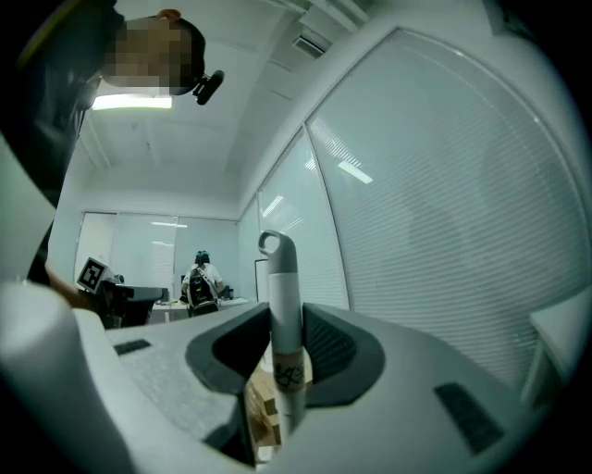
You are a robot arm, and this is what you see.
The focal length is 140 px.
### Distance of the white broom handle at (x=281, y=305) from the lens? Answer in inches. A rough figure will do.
about 4 inches

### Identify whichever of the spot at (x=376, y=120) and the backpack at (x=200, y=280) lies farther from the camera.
the backpack at (x=200, y=280)

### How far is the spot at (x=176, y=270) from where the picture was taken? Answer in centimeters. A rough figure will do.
about 185 centimeters

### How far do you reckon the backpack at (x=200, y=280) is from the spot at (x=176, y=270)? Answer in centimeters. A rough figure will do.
about 107 centimeters

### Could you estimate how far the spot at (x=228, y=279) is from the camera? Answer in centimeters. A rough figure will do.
about 230 centimeters

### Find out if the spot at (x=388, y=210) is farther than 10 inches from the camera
yes

